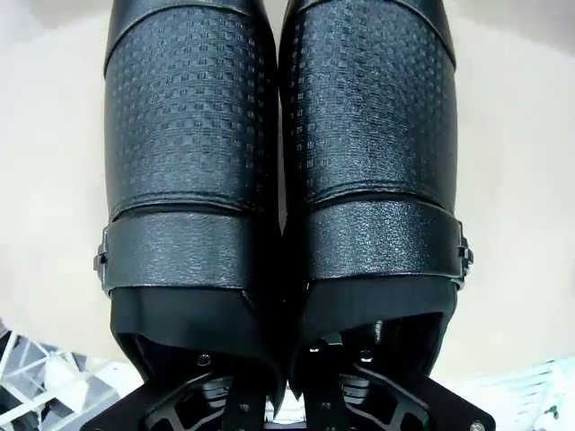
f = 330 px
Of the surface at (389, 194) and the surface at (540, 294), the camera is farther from the surface at (540, 294).
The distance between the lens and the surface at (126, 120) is 0.100 m.
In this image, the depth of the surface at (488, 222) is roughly 0.225 m.
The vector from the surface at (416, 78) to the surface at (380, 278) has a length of 0.069 m.
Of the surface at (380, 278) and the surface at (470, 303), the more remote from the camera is the surface at (470, 303).
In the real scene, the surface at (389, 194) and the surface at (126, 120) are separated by 0.091 m, point to point.
